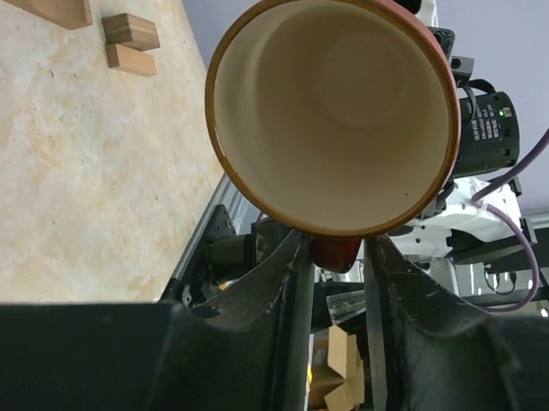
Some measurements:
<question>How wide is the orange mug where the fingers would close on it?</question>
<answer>6.8 cm.</answer>
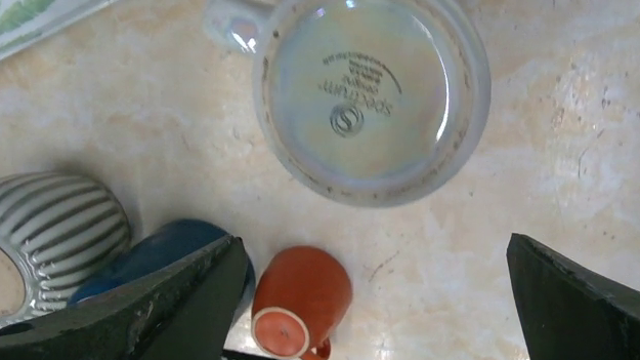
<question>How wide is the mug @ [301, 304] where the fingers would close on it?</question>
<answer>5.9 cm.</answer>
